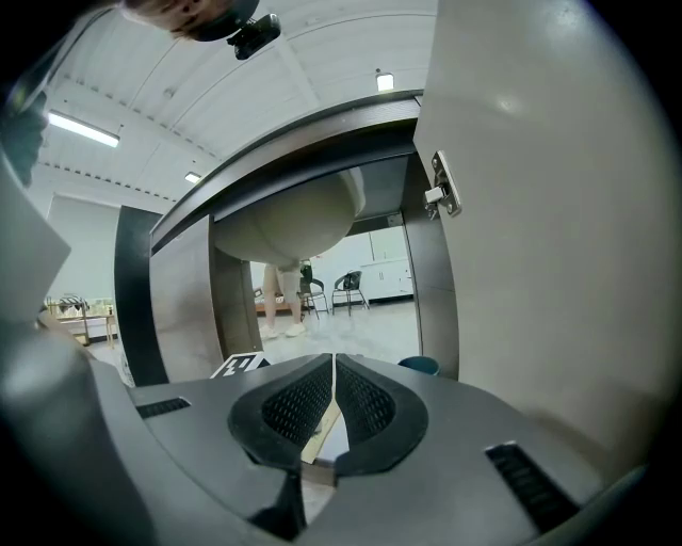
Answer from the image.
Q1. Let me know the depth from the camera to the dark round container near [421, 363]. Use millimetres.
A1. 267 millimetres

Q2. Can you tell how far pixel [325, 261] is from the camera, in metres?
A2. 3.289 metres

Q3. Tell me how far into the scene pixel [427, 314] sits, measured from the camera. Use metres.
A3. 0.361 metres

